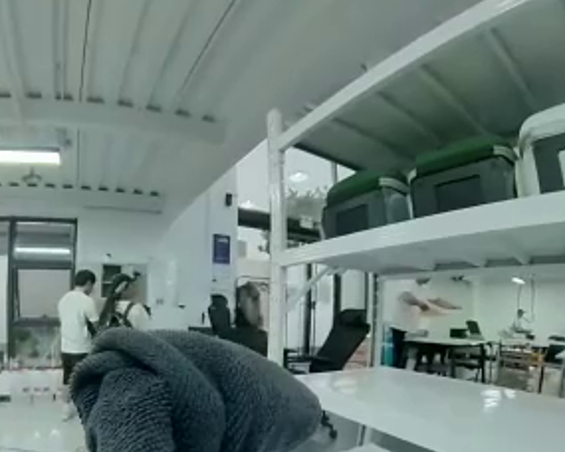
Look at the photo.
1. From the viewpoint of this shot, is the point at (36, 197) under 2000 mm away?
No.
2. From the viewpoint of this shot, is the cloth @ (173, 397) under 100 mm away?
Yes.
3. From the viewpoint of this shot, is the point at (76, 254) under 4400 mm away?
Yes.
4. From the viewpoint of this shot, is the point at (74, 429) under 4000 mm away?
Yes.
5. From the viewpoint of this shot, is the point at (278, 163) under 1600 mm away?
Yes.
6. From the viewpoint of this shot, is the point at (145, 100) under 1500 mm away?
No.
